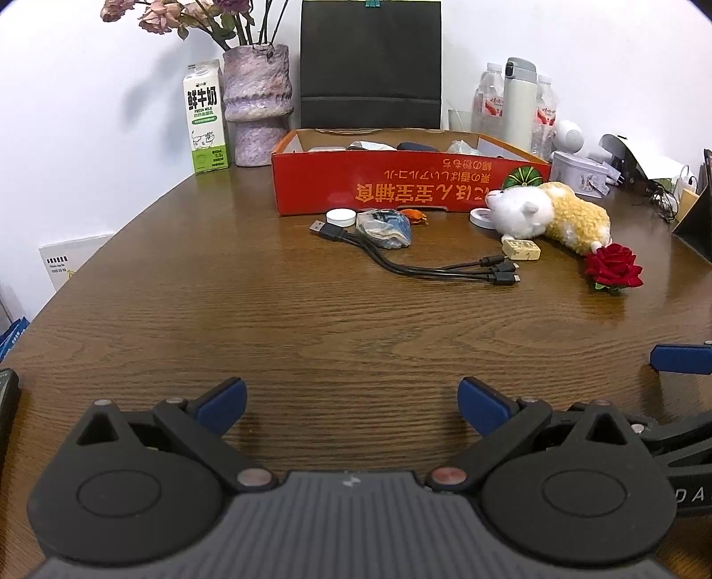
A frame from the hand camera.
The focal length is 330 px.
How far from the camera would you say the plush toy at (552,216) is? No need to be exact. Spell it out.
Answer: Twenty-eight centimetres
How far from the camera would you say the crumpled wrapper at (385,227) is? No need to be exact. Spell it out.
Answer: Twenty-eight centimetres
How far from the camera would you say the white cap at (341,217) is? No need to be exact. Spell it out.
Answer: Thirty-three centimetres
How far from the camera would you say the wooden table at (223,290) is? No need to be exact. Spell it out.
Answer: Twenty-four centimetres
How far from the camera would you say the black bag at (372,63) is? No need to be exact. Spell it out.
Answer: Forty-eight centimetres
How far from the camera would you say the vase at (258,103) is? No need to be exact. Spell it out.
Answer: Fifty centimetres
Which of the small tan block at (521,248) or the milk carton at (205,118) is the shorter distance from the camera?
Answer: The small tan block
